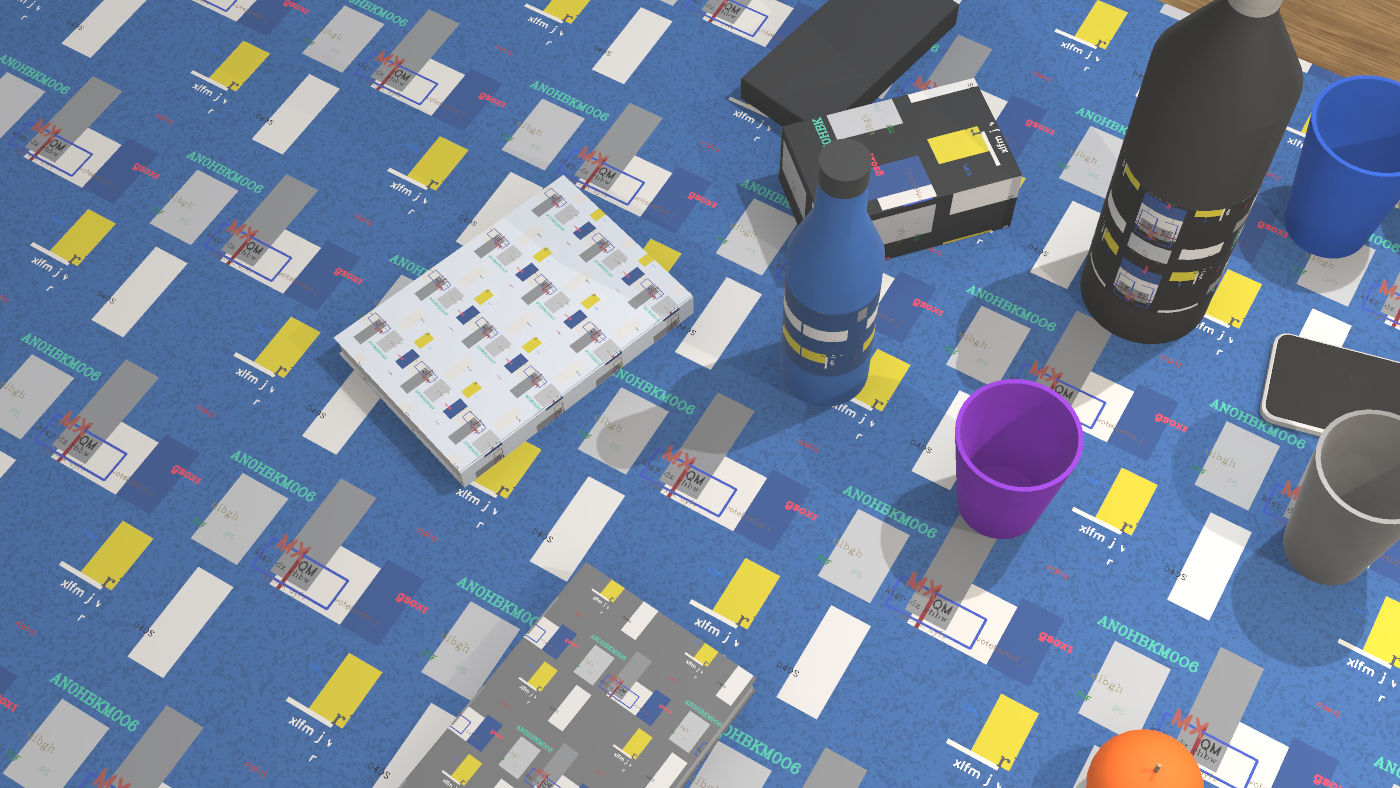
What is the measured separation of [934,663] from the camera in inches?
44.08

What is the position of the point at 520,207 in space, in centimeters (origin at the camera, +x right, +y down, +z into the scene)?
(-12.5, -13.0, 126.7)

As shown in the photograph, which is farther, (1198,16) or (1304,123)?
(1304,123)

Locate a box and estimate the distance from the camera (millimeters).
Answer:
(915, 166), 1232 millimeters

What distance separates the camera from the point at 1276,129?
1043 millimetres

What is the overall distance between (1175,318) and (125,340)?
70.9cm

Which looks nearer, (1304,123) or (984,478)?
(984,478)

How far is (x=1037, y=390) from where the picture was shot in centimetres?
111.4

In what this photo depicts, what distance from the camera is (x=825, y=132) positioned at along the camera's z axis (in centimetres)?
124.7

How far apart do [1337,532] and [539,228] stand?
0.558m

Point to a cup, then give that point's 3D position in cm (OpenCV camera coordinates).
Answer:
[1362,482], at (41.2, 5.5, 112.9)

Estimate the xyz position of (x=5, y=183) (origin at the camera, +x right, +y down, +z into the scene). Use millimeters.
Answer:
(-500, -152, 1307)

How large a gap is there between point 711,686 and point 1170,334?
0.401 meters

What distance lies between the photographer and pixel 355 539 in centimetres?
116.5

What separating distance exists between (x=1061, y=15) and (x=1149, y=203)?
0.316 metres

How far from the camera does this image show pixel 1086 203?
4.236ft

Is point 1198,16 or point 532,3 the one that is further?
point 532,3

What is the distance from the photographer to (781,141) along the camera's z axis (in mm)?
1262

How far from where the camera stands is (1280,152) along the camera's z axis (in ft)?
4.305
